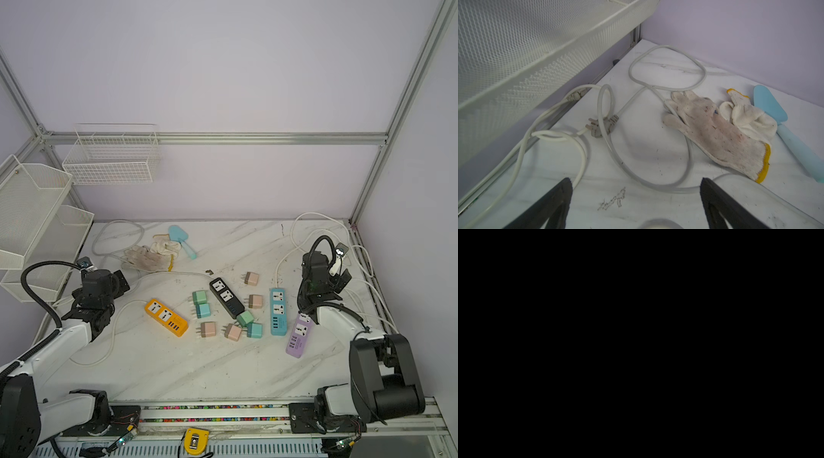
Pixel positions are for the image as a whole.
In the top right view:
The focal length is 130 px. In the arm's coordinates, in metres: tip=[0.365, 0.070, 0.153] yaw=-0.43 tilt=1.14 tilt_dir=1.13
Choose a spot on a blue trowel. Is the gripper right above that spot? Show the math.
Blue trowel: at (784, 127)
Spot straight below the gripper: (634, 206)
Gap right in the image ≈ 0.308 m
Gap up in the image ≈ 0.123 m
Image right, in the arm's axes = (cos(yaw), sin(yaw)) = (cos(-0.43), sin(-0.43)) = (0.909, -0.417)
Image up, in the arm's axes = (-sin(yaw), cos(yaw)) = (0.417, 0.909)
Move = gap right × image right + gap up × image up = 0.308 × (0.909, -0.417) + 0.123 × (0.417, 0.909) = (0.331, -0.017) m
Target = tip + move = (0.365, 0.070) + (0.331, -0.017) = (0.696, 0.053) m
Length of the move = √(0.331² + (-0.017)²) = 0.331 m
Lined up (within 0.02 m)? 0.331 ≥ 0.02, so no
